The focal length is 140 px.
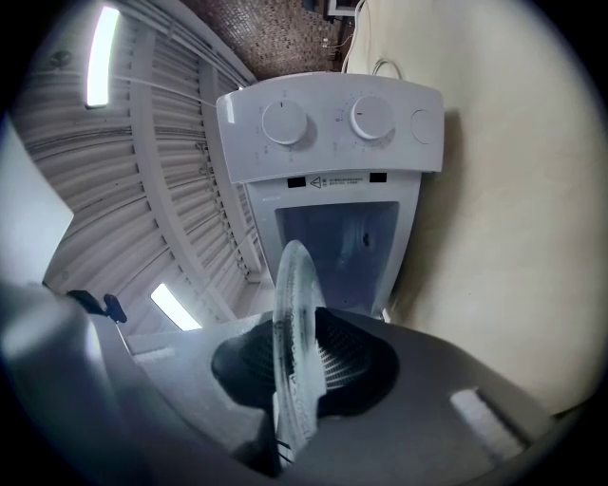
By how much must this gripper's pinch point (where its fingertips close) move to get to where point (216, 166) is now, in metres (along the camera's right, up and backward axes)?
(-1.700, 1.385, -2.086)

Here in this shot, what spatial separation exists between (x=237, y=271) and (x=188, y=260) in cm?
154.2

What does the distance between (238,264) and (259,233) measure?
3.293 meters

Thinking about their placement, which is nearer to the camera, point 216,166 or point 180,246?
point 180,246

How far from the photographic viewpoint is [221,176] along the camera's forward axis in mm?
2291

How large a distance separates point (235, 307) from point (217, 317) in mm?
586

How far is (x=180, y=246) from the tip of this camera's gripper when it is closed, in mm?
1952

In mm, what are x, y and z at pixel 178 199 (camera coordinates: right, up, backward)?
(-1818, 546, -1540)

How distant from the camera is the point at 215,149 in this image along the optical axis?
2.033 meters

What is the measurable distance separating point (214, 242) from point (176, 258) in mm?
864

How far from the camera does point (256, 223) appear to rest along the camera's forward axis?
0.597 ft

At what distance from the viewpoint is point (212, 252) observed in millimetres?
2229

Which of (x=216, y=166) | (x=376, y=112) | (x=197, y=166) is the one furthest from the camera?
(x=216, y=166)

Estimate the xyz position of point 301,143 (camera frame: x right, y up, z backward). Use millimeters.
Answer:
(-7, 85, -114)

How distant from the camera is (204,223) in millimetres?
2082

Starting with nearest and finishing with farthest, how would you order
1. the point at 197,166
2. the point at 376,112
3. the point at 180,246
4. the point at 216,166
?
the point at 376,112
the point at 180,246
the point at 197,166
the point at 216,166

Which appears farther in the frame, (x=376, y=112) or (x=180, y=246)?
(x=180, y=246)

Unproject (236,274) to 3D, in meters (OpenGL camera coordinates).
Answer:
(-1.599, -0.783, -2.885)

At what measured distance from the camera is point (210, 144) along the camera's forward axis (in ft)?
6.505

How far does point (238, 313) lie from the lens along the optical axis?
8.440ft

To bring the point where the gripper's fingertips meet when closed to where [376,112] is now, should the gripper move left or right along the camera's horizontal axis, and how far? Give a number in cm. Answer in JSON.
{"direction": "right", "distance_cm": 6.4}

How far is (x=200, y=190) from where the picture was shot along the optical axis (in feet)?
6.476

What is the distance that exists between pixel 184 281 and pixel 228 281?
1.054 metres

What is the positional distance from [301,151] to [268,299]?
3.299 metres

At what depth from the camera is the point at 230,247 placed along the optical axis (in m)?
2.785
